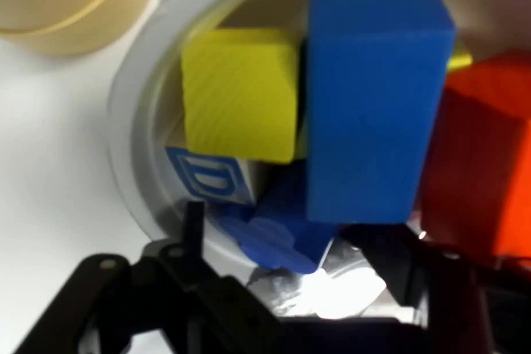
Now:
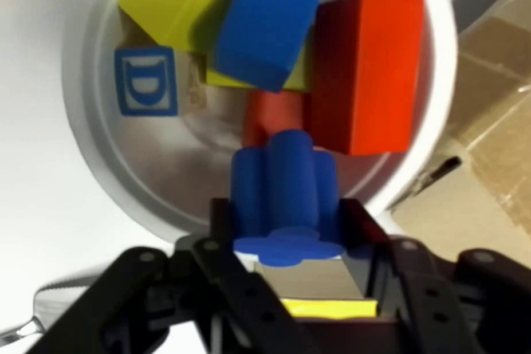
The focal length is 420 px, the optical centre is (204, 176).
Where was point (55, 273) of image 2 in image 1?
hidden
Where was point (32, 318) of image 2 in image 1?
out of view
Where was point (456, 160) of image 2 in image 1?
out of view
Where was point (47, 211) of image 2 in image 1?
hidden
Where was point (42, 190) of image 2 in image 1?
hidden
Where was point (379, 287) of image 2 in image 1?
on the gripper
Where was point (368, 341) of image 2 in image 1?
on the gripper
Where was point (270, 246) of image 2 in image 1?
moved
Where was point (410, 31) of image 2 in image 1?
out of view
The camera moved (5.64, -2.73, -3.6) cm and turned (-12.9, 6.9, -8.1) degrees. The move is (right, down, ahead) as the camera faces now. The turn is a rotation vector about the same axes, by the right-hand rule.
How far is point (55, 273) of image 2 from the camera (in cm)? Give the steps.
In image 1: hidden, so can't triangulate
Estimated depth ≈ 26.5 cm
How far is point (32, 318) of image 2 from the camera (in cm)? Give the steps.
In image 1: out of view, so can't triangulate
Estimated depth ≈ 27.7 cm
